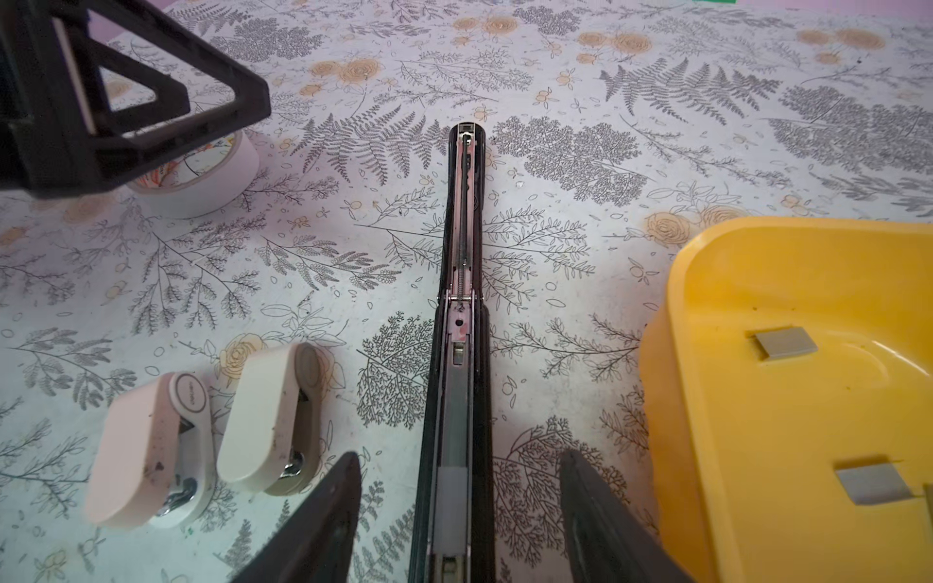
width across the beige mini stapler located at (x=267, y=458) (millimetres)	41
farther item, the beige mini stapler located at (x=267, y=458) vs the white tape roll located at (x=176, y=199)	white tape roll
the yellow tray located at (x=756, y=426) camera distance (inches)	6.2
